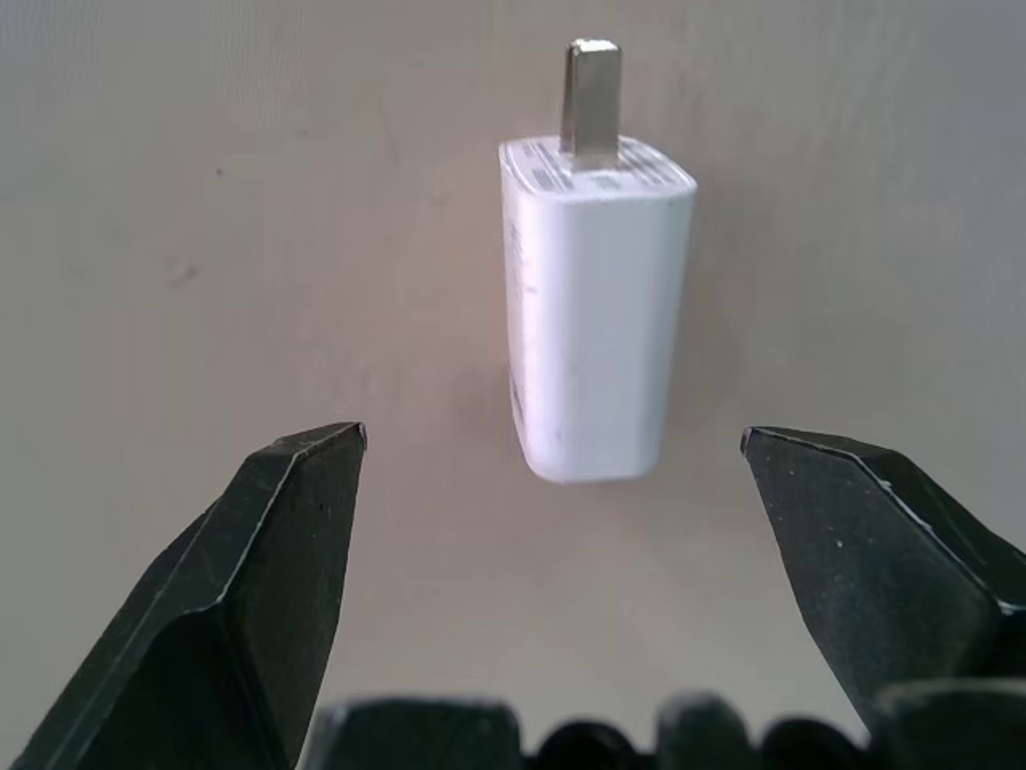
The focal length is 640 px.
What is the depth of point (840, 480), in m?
0.079
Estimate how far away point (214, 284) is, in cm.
12.8
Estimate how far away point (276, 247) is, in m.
0.124
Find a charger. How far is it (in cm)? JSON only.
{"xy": [592, 307], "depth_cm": 9.6}
